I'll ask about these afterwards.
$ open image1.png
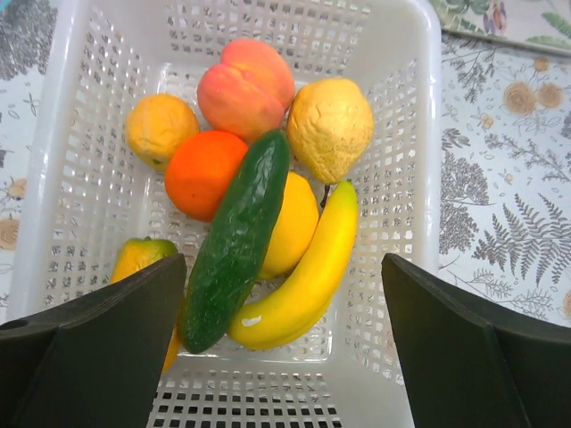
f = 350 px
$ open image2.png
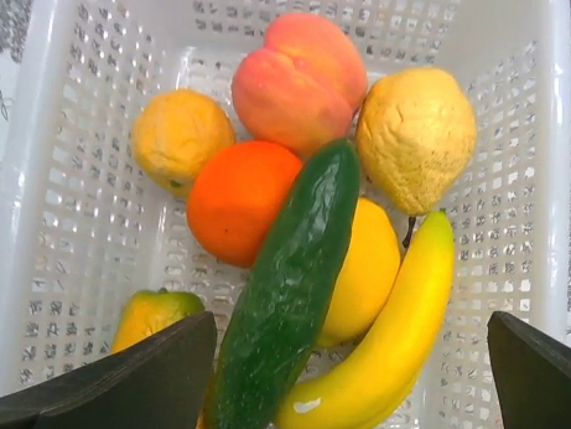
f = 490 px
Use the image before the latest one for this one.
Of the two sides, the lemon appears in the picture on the left.
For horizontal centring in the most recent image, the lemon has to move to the right.
